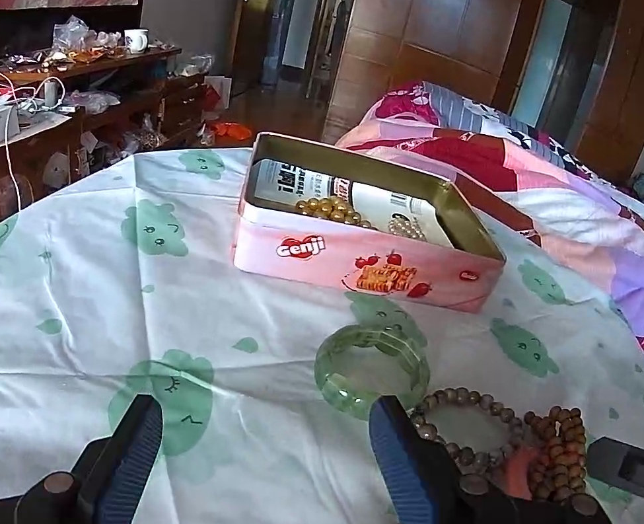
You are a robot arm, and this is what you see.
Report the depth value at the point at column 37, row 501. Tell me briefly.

The camera is separated from the point at column 37, row 501 by 2.1 inches.

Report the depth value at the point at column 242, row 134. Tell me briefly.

The camera is separated from the point at column 242, row 134 by 90.7 inches.

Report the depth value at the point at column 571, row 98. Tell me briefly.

The camera is separated from the point at column 571, row 98 by 112.2 inches.

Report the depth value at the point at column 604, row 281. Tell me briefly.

The camera is separated from the point at column 604, row 281 by 23.2 inches.

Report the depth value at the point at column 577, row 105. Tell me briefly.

The camera is separated from the point at column 577, row 105 by 106.1 inches.

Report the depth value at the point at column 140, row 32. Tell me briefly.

The camera is separated from the point at column 140, row 32 by 49.5 inches.

